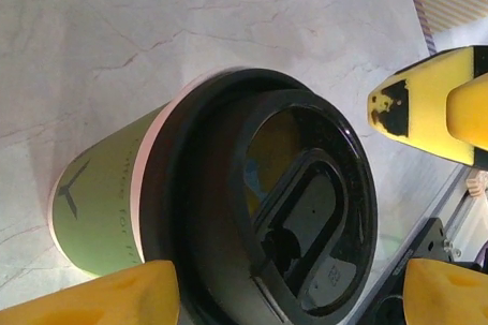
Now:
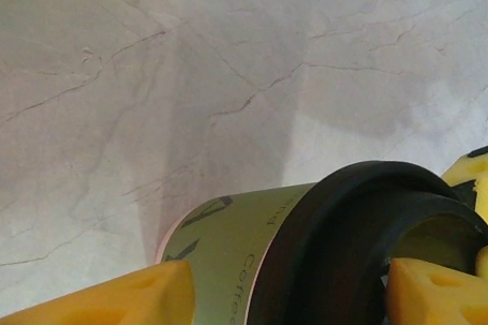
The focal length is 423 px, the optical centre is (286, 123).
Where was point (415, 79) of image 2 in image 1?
[290, 54]
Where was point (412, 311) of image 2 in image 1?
on the gripper
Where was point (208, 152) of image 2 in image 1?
[91, 103]
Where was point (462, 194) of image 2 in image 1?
moved
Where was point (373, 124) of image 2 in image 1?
hidden
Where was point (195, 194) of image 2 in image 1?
[79, 141]
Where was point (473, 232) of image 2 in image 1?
moved
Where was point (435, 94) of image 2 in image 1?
[310, 69]
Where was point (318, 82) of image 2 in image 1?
[198, 48]
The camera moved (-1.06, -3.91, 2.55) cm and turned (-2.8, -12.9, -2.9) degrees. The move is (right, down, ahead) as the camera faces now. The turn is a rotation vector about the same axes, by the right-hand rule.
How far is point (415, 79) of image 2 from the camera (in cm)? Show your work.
Match in image 1: (290, 54)
Lens distortion: small
Without the rotation = (290, 54) rotated by (2.8, 12.9, 2.9) degrees = (392, 33)
Parallax in y = 33 - 79 = -46 px
Pixels from centre = 33 - 123 = -90 px
Depth = (focal length * move down - pixels from centre * move ahead) / parallax = (423 * (-3.91) - (-90) * 2.55) / (-46) = (-1653.93 - (-229.5)) / (-46) = -1424.43 / (-46) = 31.0 cm
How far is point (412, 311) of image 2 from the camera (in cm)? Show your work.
Match in image 1: it moves with the camera, so can't triangulate
Depth ≈ 7.7 cm
